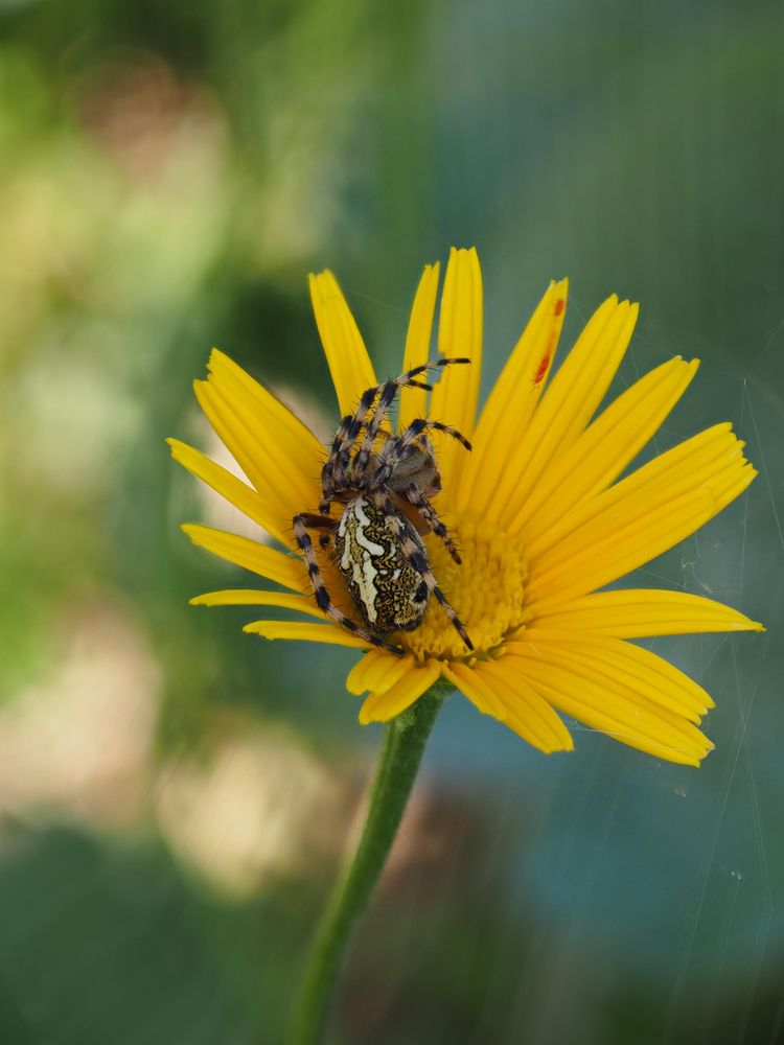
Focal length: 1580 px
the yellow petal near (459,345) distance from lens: 10.1 cm
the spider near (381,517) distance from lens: 10.3 cm
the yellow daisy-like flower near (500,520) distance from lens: 10.5 cm
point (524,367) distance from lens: 9.9 cm
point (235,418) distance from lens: 9.8 cm
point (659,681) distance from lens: 8.8 cm
